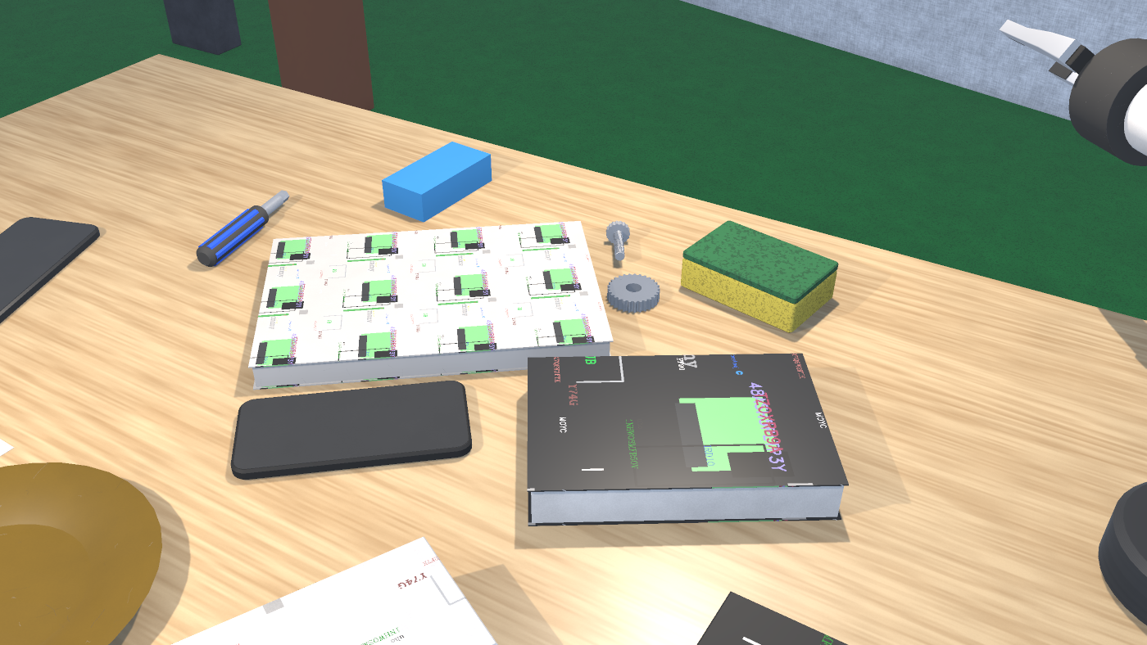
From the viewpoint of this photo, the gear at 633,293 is 78 centimetres away.
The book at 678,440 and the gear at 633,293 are 19 centimetres apart.
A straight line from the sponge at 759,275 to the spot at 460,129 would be 238 centimetres long.
